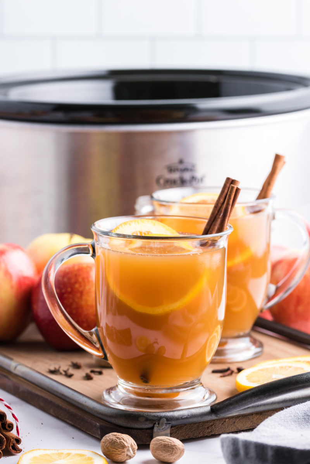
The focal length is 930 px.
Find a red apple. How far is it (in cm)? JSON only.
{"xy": [70, 299], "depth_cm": 69.4}
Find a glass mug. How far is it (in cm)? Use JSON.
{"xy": [152, 310], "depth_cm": 57.5}
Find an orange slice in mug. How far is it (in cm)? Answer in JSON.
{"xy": [157, 269], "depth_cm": 57.3}
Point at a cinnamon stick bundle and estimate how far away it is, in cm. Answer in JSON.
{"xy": [223, 207], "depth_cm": 60.4}
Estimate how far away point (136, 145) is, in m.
0.940
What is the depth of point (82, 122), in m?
0.925
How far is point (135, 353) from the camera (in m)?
0.587
